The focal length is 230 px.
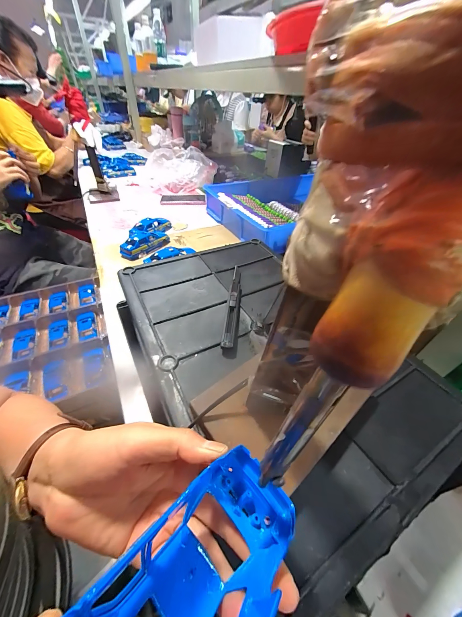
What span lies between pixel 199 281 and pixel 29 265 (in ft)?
2.77

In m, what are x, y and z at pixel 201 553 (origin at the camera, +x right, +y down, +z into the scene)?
(-0.015, 0.125, 0.118)

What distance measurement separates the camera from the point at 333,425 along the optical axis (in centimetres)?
19.9

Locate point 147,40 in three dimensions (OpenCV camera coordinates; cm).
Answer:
(-46.2, -147.4, 127.8)

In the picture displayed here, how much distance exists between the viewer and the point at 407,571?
8.30 inches

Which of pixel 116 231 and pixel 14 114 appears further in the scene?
pixel 14 114

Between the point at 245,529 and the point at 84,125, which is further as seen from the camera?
the point at 84,125

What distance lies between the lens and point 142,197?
92.1 centimetres

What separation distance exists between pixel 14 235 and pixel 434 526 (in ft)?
4.22

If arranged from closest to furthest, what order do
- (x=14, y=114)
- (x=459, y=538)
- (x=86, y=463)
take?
(x=86, y=463)
(x=459, y=538)
(x=14, y=114)

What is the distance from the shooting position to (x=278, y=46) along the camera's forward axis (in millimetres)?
474

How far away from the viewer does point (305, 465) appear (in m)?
0.17

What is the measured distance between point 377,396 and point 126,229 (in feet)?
2.39

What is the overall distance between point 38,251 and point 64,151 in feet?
1.69

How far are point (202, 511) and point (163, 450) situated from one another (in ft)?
0.16

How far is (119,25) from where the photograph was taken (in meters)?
1.36

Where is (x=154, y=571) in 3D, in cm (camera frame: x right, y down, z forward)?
(-3.5, 11.9, 10.5)

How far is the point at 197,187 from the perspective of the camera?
36.76 inches

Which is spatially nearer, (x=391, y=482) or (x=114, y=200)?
(x=391, y=482)

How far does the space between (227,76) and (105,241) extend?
563mm

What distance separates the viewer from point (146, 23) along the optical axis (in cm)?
120.3

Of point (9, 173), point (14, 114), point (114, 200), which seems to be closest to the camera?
point (9, 173)

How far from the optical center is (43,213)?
47.61 inches
